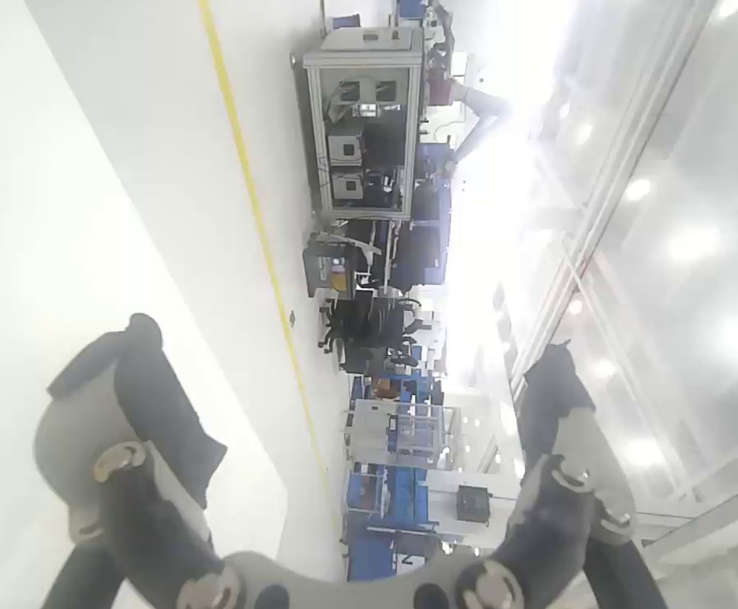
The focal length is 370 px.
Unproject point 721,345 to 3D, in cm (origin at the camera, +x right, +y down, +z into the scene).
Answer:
(328.4, 41.2, 348.3)

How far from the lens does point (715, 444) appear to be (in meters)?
3.386

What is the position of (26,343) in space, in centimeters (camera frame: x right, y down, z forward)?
(-24.3, 2.9, 25.6)

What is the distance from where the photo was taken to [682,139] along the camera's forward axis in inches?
169.50

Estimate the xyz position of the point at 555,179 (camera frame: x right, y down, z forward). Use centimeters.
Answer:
(280.9, -181.9, 584.5)

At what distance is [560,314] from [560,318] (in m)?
0.075

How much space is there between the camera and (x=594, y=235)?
5140 millimetres

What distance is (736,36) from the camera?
12.774ft

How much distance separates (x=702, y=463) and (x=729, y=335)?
1.238 metres

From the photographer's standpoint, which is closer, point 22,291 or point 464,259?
point 22,291

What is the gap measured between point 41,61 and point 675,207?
538.6 centimetres

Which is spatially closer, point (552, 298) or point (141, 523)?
point (141, 523)

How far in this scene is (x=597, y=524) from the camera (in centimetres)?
7.8

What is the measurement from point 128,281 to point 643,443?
5.255 meters

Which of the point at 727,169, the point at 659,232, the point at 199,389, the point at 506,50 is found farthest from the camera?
the point at 506,50

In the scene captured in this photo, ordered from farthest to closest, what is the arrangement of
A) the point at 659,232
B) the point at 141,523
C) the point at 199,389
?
the point at 659,232
the point at 199,389
the point at 141,523

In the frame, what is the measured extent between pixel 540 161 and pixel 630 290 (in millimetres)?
2533

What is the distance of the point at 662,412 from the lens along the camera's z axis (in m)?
3.951

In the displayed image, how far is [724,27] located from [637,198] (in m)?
1.632

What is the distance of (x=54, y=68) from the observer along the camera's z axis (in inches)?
11.58

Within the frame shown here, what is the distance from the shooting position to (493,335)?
610.0 centimetres

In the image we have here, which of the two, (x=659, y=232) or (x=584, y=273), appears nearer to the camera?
(x=659, y=232)

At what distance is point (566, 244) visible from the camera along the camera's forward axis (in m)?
5.514
